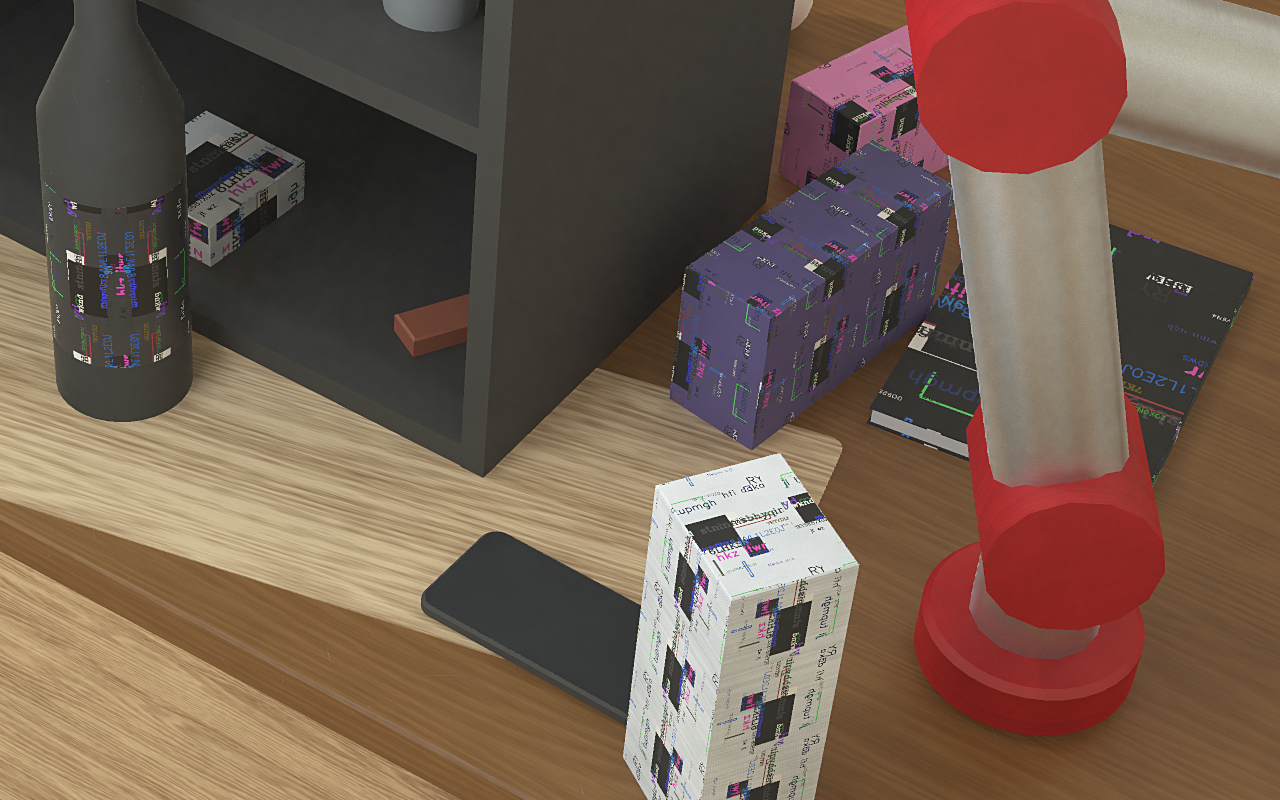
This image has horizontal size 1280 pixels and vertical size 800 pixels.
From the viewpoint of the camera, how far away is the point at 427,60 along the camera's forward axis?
1.423 metres

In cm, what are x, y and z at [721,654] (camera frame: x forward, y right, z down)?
(123.8, 3.6, 11.3)

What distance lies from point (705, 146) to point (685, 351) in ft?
0.426

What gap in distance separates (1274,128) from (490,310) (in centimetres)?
44.1

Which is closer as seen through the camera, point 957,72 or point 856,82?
point 957,72

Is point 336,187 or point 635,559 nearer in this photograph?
point 635,559

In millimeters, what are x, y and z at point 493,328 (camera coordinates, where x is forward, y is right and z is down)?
(1459, -77, -37)

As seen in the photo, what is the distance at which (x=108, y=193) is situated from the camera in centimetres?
143.3

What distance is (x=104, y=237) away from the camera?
4.765 feet

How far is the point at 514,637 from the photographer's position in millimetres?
1432

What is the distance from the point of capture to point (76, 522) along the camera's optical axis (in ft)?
4.853

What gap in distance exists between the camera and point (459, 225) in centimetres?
166.9

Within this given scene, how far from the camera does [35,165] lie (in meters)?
1.678

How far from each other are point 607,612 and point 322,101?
0.461m

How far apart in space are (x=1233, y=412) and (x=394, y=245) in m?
0.503

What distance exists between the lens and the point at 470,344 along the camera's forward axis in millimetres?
1475

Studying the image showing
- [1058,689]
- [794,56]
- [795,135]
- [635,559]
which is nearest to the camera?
[1058,689]

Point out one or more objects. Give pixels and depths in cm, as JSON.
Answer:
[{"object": "box", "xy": [737, 637], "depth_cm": 123.3}]
